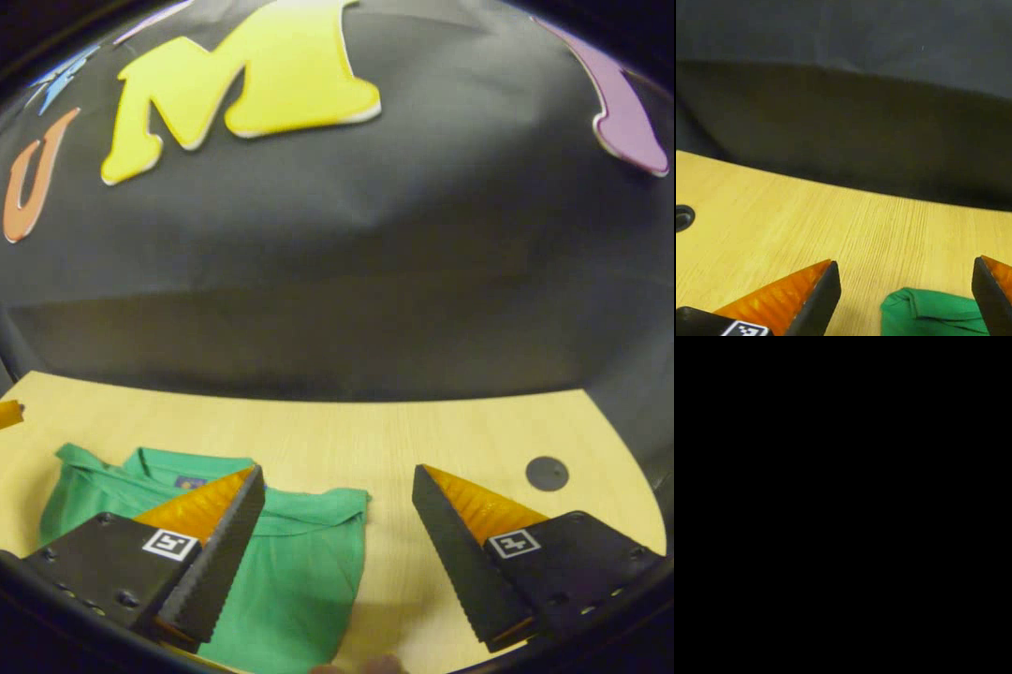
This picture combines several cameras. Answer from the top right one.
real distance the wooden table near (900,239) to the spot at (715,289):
27 cm.
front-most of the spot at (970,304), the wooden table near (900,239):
The spot at (970,304).
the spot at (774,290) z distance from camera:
11 cm.
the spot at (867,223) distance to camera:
35 cm.
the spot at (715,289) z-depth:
28 cm.
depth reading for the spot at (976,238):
31 cm.
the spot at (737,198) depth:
41 cm.
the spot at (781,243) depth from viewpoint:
33 cm.
